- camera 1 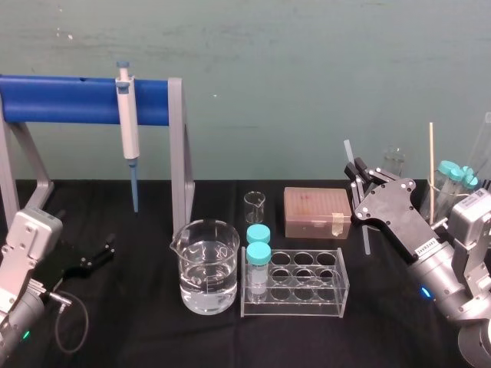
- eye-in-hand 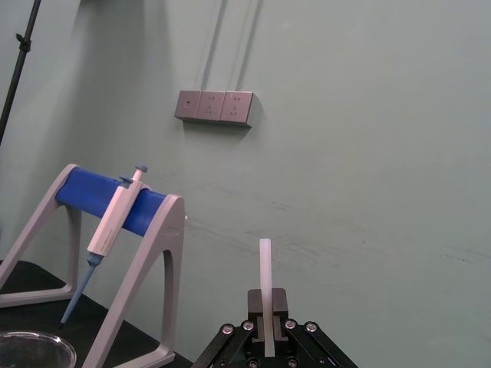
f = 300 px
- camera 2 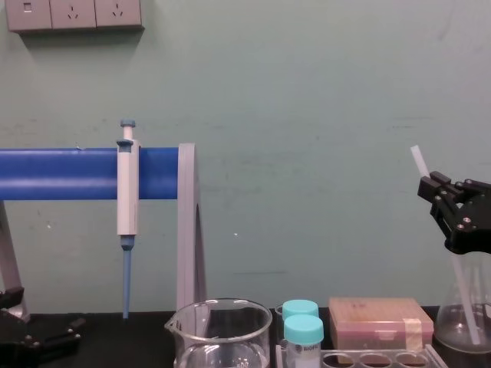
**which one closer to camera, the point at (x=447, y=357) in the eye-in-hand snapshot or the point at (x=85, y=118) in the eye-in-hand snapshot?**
The point at (x=447, y=357) in the eye-in-hand snapshot.

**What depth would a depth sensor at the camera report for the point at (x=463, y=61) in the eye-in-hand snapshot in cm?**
61.0 centimetres.

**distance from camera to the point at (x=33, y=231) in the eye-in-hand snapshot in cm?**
53.8 centimetres.

